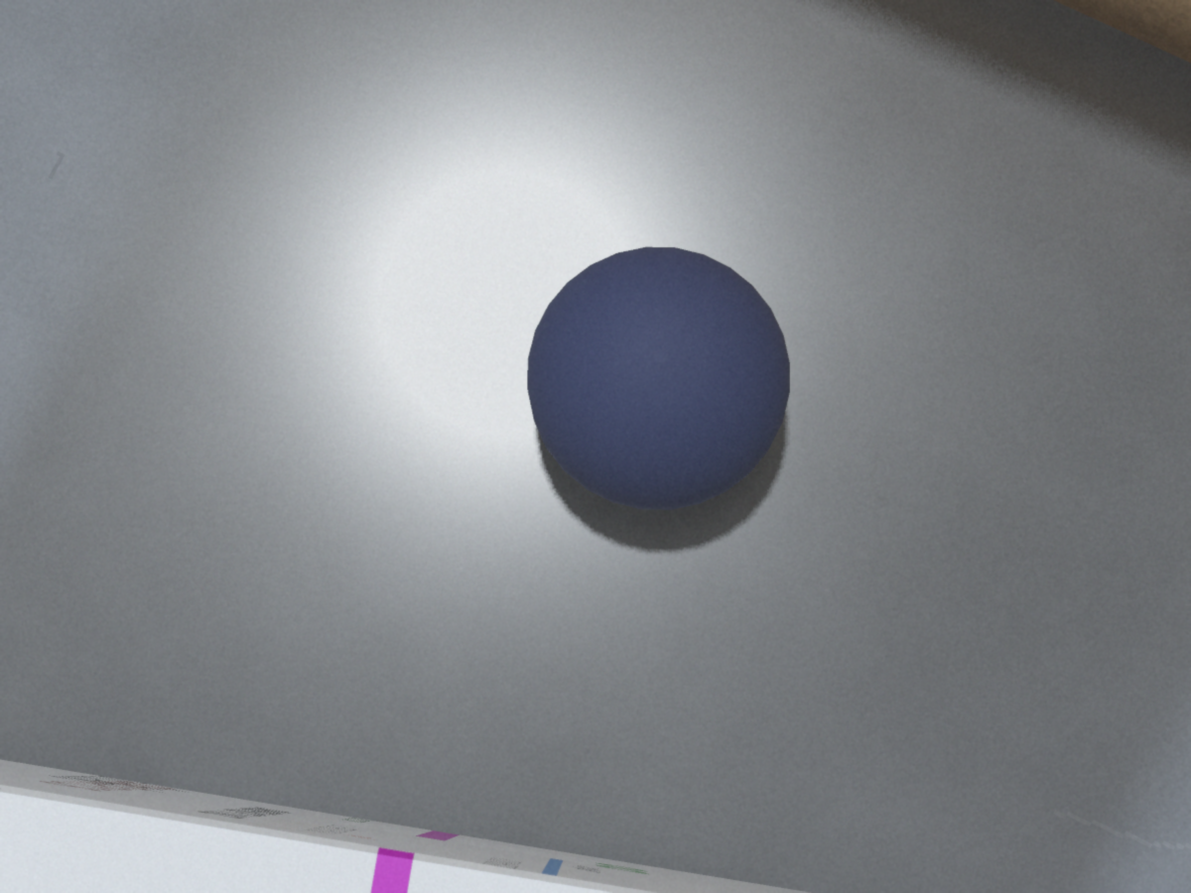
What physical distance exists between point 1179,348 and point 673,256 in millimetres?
88

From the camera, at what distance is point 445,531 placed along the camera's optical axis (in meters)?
0.387

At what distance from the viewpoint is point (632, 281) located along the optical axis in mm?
356

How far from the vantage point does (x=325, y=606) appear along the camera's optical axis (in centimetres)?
38.5

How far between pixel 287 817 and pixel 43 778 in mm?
33

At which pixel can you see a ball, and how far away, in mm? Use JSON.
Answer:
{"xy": [658, 378], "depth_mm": 350}

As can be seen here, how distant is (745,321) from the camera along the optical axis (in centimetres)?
35.6

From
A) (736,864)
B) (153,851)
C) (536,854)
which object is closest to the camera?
(153,851)

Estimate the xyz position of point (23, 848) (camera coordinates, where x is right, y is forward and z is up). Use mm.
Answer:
(-67, 285, -47)

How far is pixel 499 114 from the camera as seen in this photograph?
39.6 centimetres

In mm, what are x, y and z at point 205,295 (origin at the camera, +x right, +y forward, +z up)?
(-62, 392, 24)

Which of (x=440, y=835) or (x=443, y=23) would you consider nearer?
(x=440, y=835)

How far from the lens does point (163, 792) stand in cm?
35.3

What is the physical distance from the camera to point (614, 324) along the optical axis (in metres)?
0.353

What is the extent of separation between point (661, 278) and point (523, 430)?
0.147 ft

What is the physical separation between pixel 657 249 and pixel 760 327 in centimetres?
2.0

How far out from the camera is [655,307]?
353 mm

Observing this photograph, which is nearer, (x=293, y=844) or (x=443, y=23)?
(x=293, y=844)
